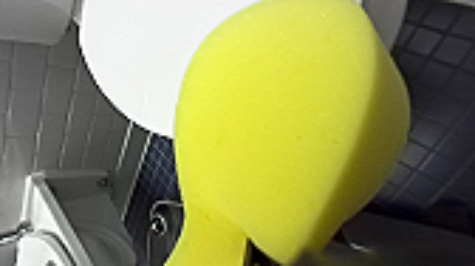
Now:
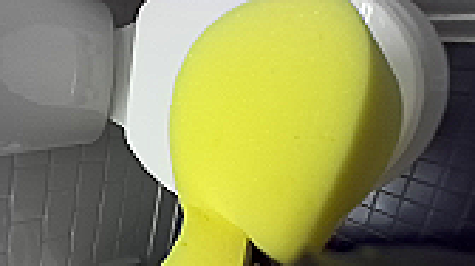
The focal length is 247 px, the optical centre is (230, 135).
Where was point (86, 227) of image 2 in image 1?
[53, 133]
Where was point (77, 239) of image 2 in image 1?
[44, 142]
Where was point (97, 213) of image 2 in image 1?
[65, 121]
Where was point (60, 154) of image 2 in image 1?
[25, 51]
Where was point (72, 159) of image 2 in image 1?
[38, 60]
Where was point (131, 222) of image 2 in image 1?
[101, 137]
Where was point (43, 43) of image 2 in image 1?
out of view
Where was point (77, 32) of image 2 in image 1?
out of view
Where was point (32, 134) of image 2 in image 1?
out of view
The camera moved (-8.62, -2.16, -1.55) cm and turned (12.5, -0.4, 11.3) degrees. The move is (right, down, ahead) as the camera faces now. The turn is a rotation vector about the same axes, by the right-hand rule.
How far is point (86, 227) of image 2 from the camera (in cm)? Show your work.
In image 1: (53, 133)
Lens distortion: small
With the camera's turn undone = (53, 133) rotated by (-12.5, 0.4, -11.3) degrees = (57, 223)
Disparity in x = 57 - 86 = -29 px
Pixels from centre = 57 - 230 = -173 px
Depth = (focal length × move right - pixels from centre × move ahead) / disparity = (247 × (-8.62) - (-173) × (-1.55)) / (-29) = (-2129.14 - 268.15) / (-29) = -2397.29 / (-29) = 82.7 cm
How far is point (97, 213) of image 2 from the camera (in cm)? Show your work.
In image 1: (65, 121)
Lens distortion: small
With the camera's turn undone = (65, 121) rotated by (-12.5, 0.4, -11.3) degrees = (69, 208)
Disparity in x = 69 - 97 = -28 px
Pixels from centre = 69 - 230 = -161 px
Depth = (focal length × move right - pixels from centre × move ahead) / disparity = (247 × (-8.62) - (-161) × (-1.55)) / (-28) = (-2129.14 - 249.55) / (-28) = -2378.69 / (-28) = 85.0 cm
